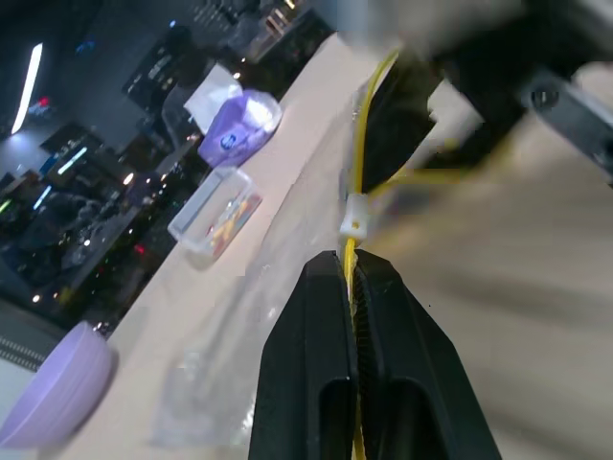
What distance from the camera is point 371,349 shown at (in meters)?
0.07

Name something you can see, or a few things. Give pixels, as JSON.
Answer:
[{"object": "clear plastic bag", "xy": [238, 335]}]

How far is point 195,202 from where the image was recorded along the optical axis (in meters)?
0.51

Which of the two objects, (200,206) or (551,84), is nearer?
(551,84)

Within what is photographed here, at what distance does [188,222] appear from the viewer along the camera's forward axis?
497mm

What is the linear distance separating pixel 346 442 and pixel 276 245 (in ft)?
0.78

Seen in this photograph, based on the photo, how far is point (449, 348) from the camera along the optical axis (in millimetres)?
66

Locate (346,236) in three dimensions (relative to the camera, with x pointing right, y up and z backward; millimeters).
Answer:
(10, -1, -97)

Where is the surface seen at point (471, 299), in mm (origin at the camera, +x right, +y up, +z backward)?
(65, -27, -151)

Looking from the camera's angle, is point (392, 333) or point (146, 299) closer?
point (392, 333)

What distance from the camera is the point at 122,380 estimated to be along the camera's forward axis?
1.208 ft

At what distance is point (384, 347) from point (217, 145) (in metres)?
0.54

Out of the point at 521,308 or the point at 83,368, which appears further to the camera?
the point at 83,368

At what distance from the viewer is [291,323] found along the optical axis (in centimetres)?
7.1

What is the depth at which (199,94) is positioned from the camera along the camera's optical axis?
0.57 meters

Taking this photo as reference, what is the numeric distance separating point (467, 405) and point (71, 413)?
0.41 metres

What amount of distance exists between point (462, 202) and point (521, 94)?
0.248 ft

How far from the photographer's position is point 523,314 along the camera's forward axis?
5.18 inches
